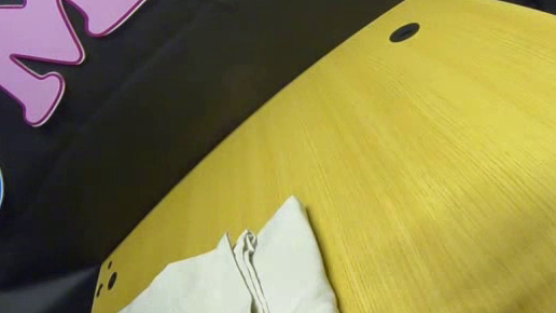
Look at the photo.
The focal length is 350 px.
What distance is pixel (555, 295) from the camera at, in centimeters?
I'd say 13.9cm.
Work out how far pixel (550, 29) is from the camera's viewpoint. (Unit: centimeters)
About 27.3cm from the camera.
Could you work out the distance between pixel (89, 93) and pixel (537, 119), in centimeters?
Straight line: 66.1cm.
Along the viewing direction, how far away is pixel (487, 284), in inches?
It's about 7.0in away.
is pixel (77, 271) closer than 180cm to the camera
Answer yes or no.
Yes
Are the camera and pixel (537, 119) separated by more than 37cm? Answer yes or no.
No
